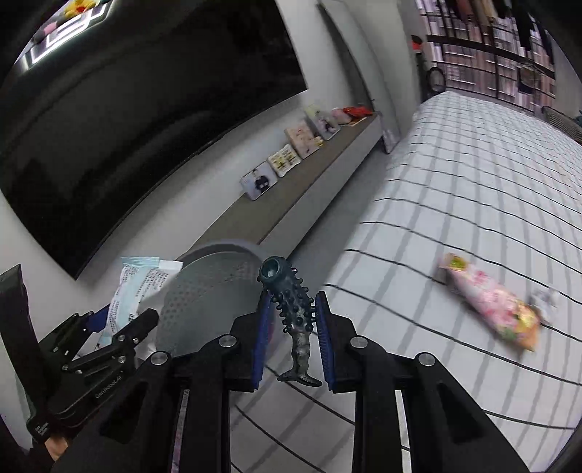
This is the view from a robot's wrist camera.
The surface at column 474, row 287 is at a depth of 0.136 metres.
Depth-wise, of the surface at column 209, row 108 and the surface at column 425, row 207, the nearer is the surface at column 425, row 207.
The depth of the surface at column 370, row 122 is 1.319 metres.
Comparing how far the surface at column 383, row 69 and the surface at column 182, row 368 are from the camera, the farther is the surface at column 383, row 69.
